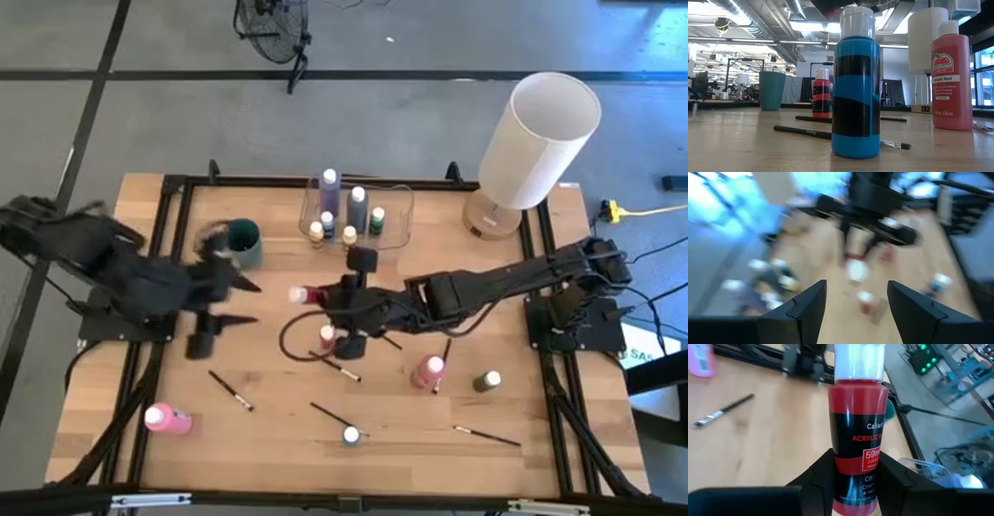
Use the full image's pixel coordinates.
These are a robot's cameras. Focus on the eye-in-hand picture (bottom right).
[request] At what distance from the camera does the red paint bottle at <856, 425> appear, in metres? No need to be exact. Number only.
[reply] 0.08
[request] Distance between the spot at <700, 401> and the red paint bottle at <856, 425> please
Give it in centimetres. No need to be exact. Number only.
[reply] 39
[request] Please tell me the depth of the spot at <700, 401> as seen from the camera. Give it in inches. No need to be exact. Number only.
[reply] 13
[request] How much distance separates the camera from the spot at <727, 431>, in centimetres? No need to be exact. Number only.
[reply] 31
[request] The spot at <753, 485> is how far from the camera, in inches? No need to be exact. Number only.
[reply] 11
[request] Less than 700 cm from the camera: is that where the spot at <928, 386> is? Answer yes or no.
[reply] yes
